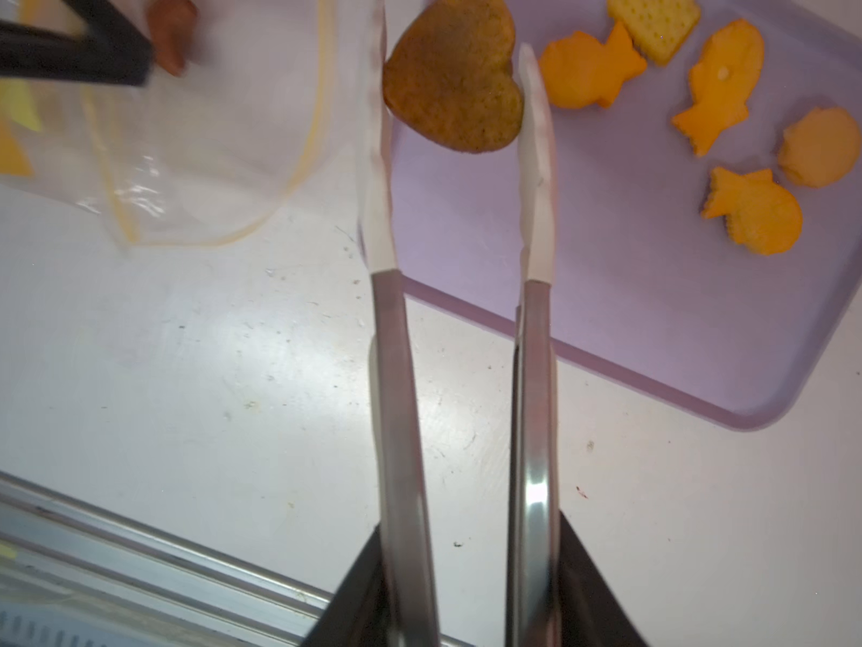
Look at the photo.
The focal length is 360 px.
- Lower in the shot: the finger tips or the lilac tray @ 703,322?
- the finger tips
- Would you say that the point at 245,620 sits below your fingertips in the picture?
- yes
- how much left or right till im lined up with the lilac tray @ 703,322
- 15 cm to the right
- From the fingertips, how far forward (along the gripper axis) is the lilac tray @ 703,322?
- 16 cm
